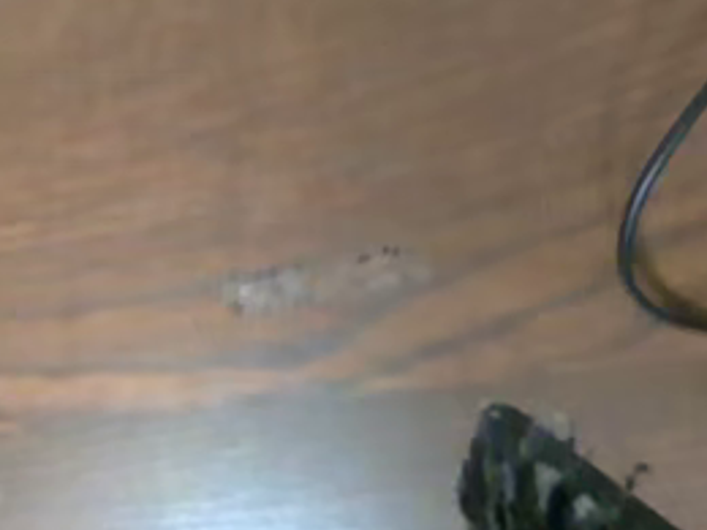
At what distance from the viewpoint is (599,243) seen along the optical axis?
1.140ft

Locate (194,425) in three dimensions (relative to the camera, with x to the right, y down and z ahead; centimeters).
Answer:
(-6.6, 6.5, 36.3)

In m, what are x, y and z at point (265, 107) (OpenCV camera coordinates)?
(-0.036, -0.065, 0.358)

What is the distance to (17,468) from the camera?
37.1 cm

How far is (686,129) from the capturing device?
343 millimetres

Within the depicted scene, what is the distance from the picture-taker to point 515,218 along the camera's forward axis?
1.148ft

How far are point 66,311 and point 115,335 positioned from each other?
0.025 m

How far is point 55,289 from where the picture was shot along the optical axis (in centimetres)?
36.7

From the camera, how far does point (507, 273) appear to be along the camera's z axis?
350 mm

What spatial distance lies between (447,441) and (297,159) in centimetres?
12.3

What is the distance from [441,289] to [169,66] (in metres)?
0.143

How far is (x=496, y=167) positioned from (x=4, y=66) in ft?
0.703

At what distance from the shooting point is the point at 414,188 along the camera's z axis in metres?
0.353

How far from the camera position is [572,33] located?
34.7cm

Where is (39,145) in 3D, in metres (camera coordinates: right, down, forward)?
(-0.137, -0.052, 0.367)

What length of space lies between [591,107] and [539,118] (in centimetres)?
1.8

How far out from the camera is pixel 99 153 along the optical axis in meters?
0.365

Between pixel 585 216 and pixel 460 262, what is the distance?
0.157 feet
